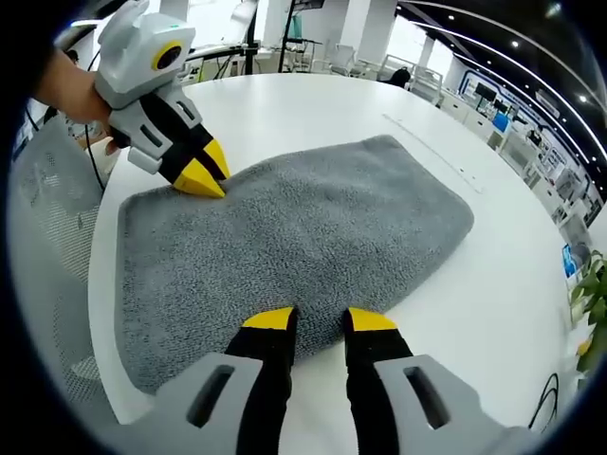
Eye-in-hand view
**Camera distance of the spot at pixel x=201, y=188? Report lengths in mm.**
Roughly 155 mm from the viewpoint.

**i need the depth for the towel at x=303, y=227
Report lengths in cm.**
Its depth is about 15.4 cm.

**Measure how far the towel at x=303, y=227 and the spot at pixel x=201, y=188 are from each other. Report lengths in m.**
Just about 0.098 m.

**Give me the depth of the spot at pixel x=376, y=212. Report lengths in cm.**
Depth: 17.5 cm.

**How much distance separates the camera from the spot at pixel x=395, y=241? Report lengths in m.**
It's 0.156 m away.

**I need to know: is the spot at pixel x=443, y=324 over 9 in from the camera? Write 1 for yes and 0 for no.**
0

